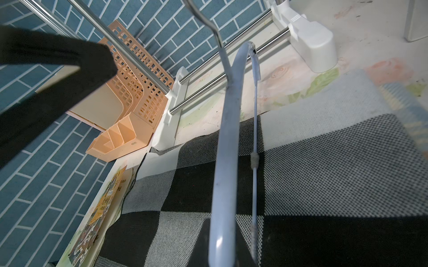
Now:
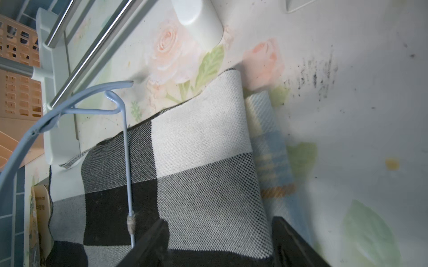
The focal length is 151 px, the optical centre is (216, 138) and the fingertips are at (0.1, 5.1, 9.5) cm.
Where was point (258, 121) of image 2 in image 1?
[396, 99]
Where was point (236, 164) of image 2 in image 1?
[378, 122]
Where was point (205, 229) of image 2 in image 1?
[330, 193]
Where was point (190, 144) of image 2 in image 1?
[310, 119]
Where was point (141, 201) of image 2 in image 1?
[242, 170]
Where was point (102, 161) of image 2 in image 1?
[204, 143]
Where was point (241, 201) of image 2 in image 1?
[389, 155]
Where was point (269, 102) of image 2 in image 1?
[405, 89]
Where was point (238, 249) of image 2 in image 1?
[391, 209]
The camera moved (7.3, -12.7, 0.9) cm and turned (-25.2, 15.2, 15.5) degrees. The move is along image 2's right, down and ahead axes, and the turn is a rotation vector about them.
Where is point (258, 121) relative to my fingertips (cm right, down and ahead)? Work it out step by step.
Match in image 1: (396, 99)
Lens distortion: small
Corrected for the turn = (396, 99) rotated by (25.2, -15.2, -15.5) degrees = (331, -12)
Shift in y = -12 - 121 = -133 px
Pixels from centre = -12 - 138 = -150 px
Depth = (focal length · move down - pixels from centre · move ahead) / shift = (151 · (-12.7) - (-150) · 0.9) / (-133) = (-1917.7 - (-135)) / (-133) = -1782.7 / (-133) = 13.4 cm
Right of the camera = (x - centre x) · depth / focal length = (258 - 216) · 13.4 / 151 = 3.7 cm
Down from the camera = (y - centre y) · depth / focal length = (121 - 138) · 13.4 / 151 = -1.5 cm
Offset = (right, down, depth) - fingertips = (3.7, -1.5, 13.4) - (0.1, 5.1, 9.5) = (3.6, -6.6, 3.9) cm
Would the fingertips close on that exact spot? no
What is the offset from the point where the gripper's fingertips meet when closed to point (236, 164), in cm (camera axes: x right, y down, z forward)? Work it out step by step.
Match in image 1: (378, 122)
Lens distortion: small
Corrected for the turn = (378, 122) rotated by (25.2, -15.2, -15.5) degrees = (314, 20)
Shift in y = 20 - 164 = -144 px
Pixels from centre = 20 - 138 = -118 px
Depth = (focal length · move down - pixels from centre · move ahead) / shift = (151 · (-12.7) - (-118) · 0.9) / (-144) = (-1917.7 - (-106.2)) / (-144) = -1811.5 / (-144) = 12.6 cm
Right of the camera ≈ 1.7 cm
Down from the camera ≈ 2.0 cm
Offset = (right, down, depth) - fingertips = (1.7, 2.0, 12.6) - (0.1, 5.1, 9.5) = (1.6, -3.1, 3.1) cm
Would the fingertips close on that exact spot? no
